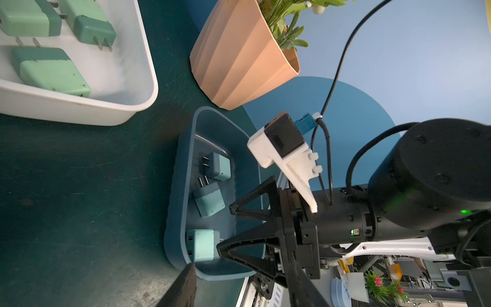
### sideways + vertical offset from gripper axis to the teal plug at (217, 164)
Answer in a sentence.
To line the gripper up with the teal plug at (217, 164) in its own frame, it should move 46 mm left and 58 mm down.

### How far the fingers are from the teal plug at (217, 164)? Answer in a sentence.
The distance separating the teal plug at (217, 164) from the fingertips is 228 mm.

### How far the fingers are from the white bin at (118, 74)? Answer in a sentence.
The distance separating the white bin at (118, 74) from the fingertips is 279 mm.

